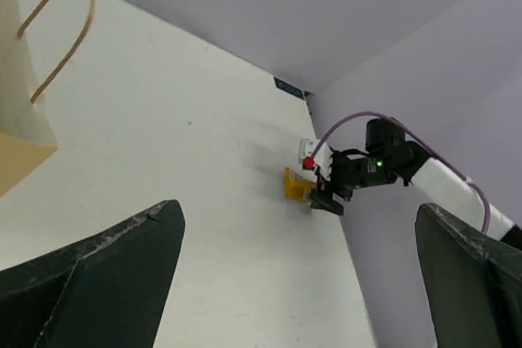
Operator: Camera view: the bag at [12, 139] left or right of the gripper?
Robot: Left
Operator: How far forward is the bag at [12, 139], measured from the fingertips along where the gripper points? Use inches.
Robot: 4.3 in
